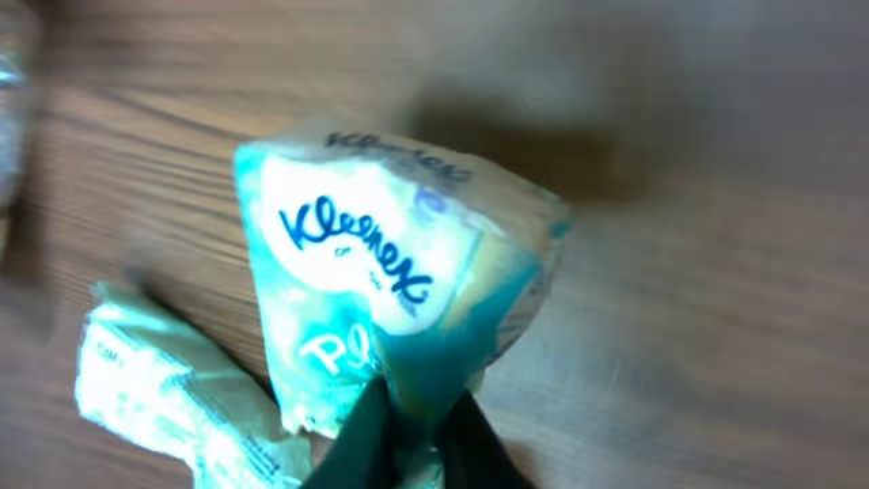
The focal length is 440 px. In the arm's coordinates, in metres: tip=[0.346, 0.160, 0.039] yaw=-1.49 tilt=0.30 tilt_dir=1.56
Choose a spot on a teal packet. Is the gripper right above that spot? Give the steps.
Teal packet: pixel (471, 228)
Spot straight below the gripper: (429, 404)
Offset right in the picture ≈ 0.009 m
Offset up in the picture ≈ 0.044 m
Picture right, in the arm's axes = (cos(yaw), sin(yaw)) = (cos(-1.49), sin(-1.49)) = (0.081, -0.997)
Picture up, in the arm's axes = (-sin(yaw), cos(yaw)) = (0.997, 0.081)
Move = offset right × picture right + offset up × picture up = 0.009 × (0.081, -0.997) + 0.044 × (0.997, 0.081) = (0.045, -0.005) m
New position = tip + move = (0.346, 0.160) + (0.045, -0.005) = (0.391, 0.155) m
Length of the move = √(0.045² + (-0.005)²) = 0.045 m
Lined up (within 0.02 m)? 0.045 ≥ 0.02, so no
